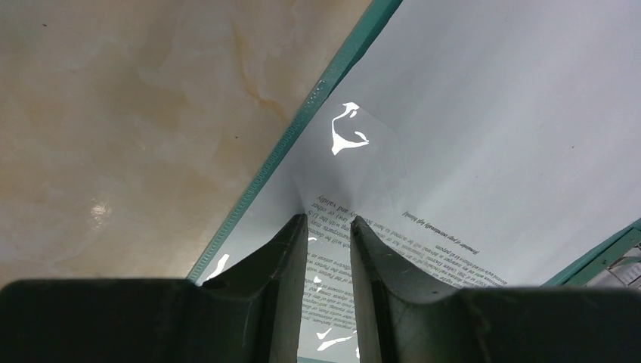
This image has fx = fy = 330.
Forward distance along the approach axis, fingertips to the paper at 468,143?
Approximately 3.1cm.
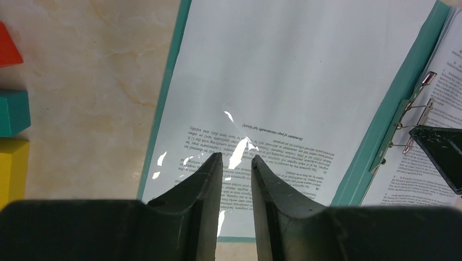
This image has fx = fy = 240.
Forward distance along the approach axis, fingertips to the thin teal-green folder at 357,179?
Approximately 5.9cm.
